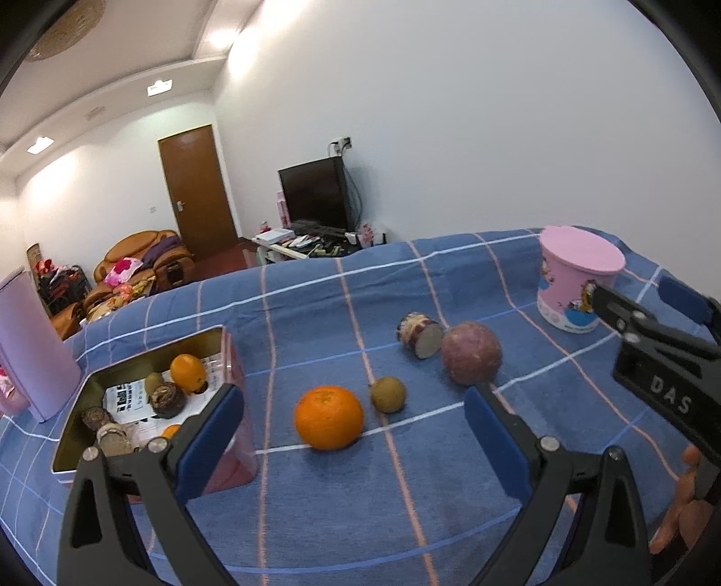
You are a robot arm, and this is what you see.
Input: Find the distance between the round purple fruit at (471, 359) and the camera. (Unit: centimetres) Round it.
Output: 18 cm.
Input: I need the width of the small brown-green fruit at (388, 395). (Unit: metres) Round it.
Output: 0.03 m.
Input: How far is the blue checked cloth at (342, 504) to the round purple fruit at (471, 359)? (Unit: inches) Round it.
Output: 5 in.
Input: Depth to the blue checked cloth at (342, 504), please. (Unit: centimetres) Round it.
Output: 14 cm.
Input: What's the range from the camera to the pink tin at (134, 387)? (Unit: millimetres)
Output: 234 mm.
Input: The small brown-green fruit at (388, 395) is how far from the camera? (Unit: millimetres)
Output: 182 mm.
